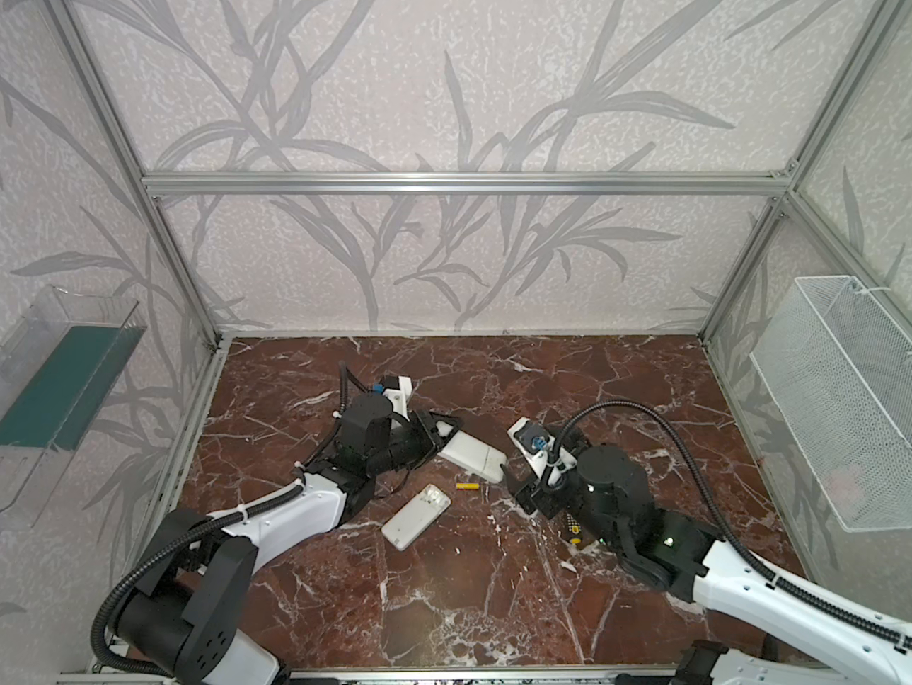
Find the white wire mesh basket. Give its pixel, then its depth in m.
(890, 442), 0.638 m
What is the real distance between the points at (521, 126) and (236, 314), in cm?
76.4
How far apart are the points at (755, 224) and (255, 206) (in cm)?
100.7
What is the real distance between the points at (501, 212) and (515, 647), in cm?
79.0
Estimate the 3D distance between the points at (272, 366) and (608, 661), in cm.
88.5
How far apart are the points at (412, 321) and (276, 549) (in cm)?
79.5
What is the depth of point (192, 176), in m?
0.969
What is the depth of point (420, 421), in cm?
76.7
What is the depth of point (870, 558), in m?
0.826
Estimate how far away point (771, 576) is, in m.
0.497
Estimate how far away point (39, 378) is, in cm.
72.8
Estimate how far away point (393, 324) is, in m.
1.271
